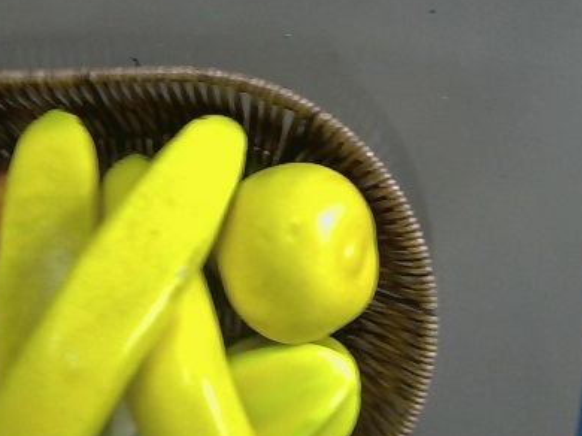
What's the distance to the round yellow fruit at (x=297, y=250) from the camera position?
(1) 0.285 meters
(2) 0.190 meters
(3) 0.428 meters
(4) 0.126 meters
1
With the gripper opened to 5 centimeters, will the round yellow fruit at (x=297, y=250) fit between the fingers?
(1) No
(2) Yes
1
